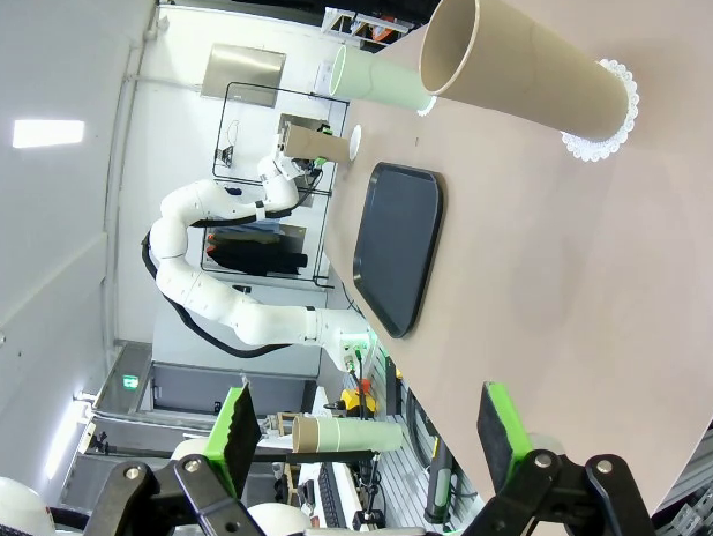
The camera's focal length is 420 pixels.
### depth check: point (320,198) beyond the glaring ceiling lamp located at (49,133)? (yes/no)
yes

